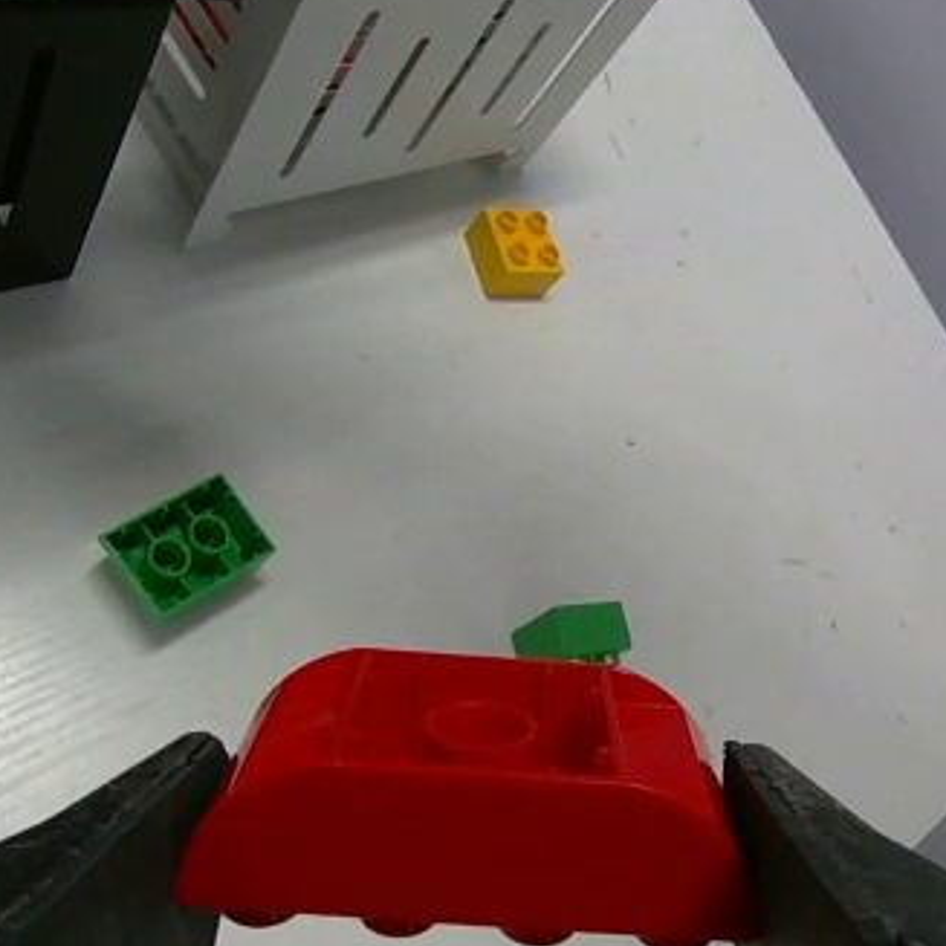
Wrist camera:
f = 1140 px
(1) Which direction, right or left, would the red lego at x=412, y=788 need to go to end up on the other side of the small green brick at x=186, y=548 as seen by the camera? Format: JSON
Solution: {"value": "left"}
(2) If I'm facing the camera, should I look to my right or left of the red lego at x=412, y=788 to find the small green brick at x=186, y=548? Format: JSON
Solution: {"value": "right"}
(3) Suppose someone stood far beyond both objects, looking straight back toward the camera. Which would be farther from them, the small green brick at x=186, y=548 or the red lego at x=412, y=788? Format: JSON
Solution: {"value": "the red lego"}
